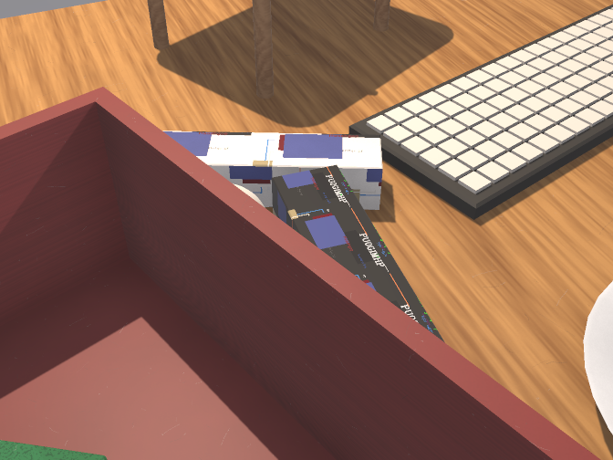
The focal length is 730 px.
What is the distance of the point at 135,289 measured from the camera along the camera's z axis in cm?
44.8

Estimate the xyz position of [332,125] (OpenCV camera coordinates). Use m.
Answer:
(0.021, -0.085, 0.592)

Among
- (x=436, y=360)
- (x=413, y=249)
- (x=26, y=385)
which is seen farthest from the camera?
(x=413, y=249)

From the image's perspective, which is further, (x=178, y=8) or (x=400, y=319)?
(x=178, y=8)

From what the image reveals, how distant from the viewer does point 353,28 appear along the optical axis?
0.723 metres

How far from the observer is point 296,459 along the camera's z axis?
360mm

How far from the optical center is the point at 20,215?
1.299 feet

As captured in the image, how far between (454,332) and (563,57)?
1.087ft

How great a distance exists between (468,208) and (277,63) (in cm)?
25.9

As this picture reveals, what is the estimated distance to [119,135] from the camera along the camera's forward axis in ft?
1.269

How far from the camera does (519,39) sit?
2.310 ft

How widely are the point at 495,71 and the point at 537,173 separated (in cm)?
13.6

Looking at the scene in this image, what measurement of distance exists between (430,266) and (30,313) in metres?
0.249

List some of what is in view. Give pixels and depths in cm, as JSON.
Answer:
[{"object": "keyboard", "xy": [536, 106], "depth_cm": 58.1}]

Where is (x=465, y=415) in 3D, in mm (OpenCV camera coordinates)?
(56, 65, 257)

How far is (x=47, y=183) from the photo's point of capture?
398 mm

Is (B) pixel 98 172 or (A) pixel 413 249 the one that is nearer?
(B) pixel 98 172

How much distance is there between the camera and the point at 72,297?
1.453 ft
